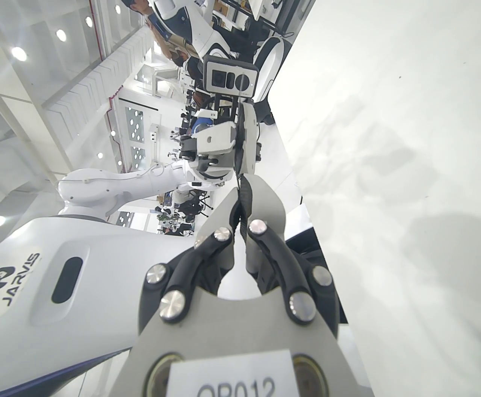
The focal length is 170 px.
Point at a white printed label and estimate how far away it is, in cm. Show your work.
Pixel: (266, 374)
Edges: (170, 373), (294, 373)
Span in pixels = 294 - 170 = 124 px
True span: about 3.2 cm
Distance = focal length * true span / span in pixels = 170 * 3.2 / 124 = 4.4 cm
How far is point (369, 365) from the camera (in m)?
0.179
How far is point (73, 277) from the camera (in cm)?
28.7
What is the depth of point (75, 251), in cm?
30.6
